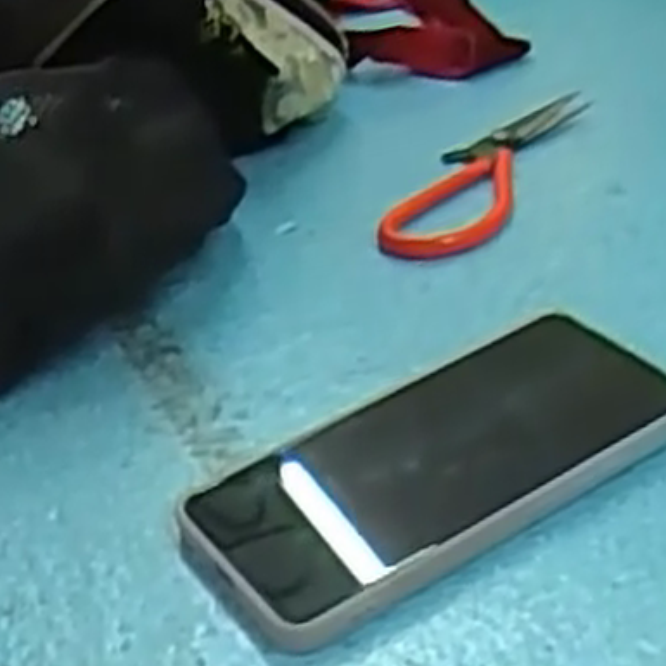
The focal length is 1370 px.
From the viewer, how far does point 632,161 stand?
2.048 feet

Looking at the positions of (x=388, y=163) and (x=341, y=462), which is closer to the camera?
(x=341, y=462)

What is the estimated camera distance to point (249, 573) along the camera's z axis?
1.377ft

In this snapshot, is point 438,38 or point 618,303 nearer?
point 618,303

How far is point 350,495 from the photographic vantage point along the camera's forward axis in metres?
0.43

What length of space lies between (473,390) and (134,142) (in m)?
0.20

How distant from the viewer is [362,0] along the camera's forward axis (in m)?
0.83

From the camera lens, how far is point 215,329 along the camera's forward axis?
0.55 m

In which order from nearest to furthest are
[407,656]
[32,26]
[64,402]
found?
[407,656] → [64,402] → [32,26]

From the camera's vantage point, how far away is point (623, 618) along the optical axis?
391mm

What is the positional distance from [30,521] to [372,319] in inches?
5.97

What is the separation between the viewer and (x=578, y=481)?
431 millimetres

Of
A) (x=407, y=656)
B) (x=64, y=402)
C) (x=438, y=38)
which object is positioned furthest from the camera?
(x=438, y=38)

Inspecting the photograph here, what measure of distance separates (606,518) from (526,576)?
36mm

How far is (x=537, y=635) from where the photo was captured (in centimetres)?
38.9

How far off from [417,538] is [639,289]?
0.531 feet

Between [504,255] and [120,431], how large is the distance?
17.4cm

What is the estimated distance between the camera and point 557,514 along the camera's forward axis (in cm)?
42.8

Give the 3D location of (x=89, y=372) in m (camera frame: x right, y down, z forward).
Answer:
(-0.093, 0.015, 0.530)

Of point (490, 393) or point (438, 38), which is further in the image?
point (438, 38)

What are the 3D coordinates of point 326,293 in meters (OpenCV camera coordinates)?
(-0.003, -0.016, 0.559)

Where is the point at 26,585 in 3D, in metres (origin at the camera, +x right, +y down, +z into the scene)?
(-0.095, 0.078, 0.435)

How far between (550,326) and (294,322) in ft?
0.36
